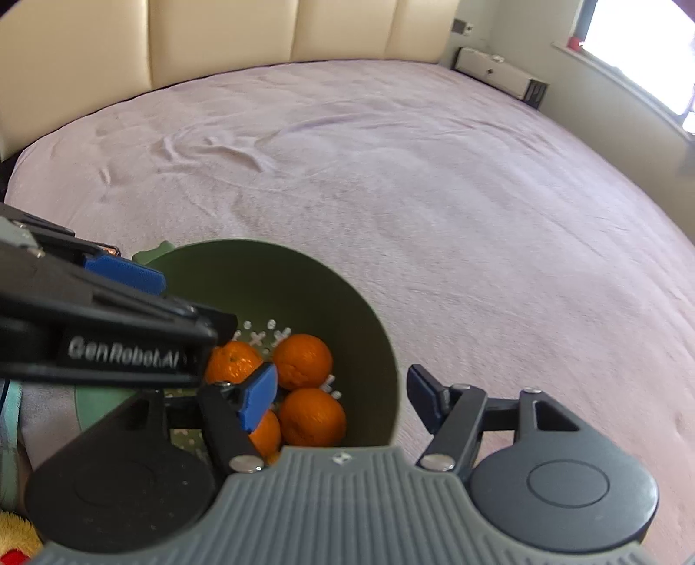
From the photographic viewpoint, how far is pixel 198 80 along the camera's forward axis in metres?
0.696

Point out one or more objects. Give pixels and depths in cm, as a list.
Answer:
- padded headboard [260, 34]: 71.8 cm
- oranges [311, 417]: 19.6 cm
- white nightstand [495, 72]: 136.1 cm

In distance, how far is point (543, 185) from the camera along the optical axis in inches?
22.48

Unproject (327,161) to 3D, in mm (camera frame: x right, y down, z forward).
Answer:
(-24, -198, 462)

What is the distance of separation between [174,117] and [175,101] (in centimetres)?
11.3

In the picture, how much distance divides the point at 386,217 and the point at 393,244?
0.162 feet

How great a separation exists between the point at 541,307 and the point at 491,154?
425mm

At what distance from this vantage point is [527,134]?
798 millimetres

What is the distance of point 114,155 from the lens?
41.9cm

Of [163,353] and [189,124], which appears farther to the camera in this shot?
[189,124]

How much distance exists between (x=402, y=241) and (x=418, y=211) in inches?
2.86

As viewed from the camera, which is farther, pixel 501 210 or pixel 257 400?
pixel 501 210

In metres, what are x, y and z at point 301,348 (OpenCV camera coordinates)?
(-0.029, 0.038, 0.222)

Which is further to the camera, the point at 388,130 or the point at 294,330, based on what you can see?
the point at 388,130

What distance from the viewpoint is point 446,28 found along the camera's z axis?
3.736 ft

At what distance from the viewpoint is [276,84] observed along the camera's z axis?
70.6 centimetres

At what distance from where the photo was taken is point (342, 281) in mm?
219

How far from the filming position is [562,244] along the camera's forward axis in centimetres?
44.1
